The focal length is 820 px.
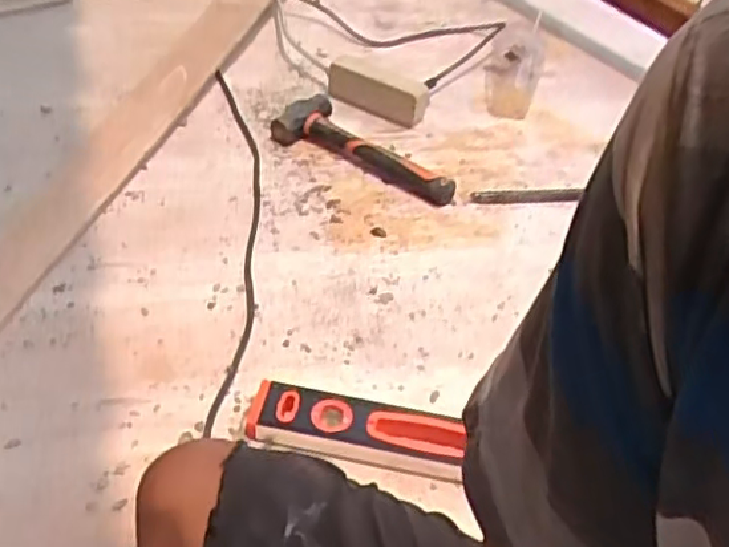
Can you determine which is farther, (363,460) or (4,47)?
(4,47)

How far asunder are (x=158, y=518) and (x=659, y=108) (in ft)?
1.613

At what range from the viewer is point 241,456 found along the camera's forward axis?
2.118 ft

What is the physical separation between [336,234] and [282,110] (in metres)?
0.256

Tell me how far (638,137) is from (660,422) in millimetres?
91

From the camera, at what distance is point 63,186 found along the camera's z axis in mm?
1031

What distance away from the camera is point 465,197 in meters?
1.126

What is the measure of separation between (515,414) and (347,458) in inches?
18.76

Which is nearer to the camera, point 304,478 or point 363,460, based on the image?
point 304,478

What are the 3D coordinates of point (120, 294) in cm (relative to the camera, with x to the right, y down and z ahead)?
(-27.3, 2.3, 91.4)

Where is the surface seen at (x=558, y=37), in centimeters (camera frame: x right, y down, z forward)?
(33.4, -40.6, 142.3)

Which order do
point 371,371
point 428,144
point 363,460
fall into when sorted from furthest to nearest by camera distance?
1. point 428,144
2. point 371,371
3. point 363,460

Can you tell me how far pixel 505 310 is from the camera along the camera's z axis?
96.9 cm

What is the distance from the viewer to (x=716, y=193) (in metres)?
0.233

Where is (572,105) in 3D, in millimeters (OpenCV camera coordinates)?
(330, -266, 1307)

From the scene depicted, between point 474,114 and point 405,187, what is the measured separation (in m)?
0.228

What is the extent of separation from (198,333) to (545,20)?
88.2 centimetres

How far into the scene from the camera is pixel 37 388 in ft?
2.687

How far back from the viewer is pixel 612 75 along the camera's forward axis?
1.357 metres

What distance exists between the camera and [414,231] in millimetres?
1062

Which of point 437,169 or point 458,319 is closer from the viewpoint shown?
point 458,319

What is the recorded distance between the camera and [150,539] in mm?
616

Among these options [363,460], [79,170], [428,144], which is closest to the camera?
[363,460]
